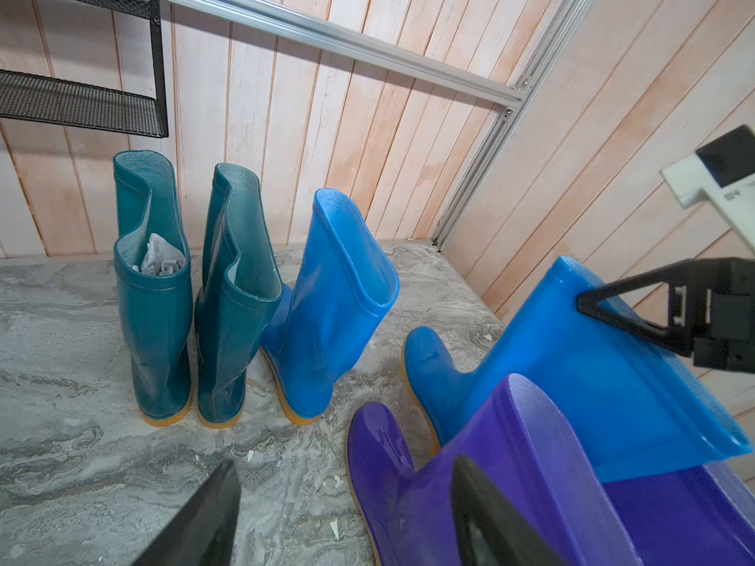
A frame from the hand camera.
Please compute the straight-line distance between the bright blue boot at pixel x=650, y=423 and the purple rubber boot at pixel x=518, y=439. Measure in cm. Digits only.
13.0
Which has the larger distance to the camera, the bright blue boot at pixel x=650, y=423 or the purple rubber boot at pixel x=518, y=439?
bright blue boot
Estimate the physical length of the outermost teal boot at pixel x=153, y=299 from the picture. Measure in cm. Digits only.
28.7
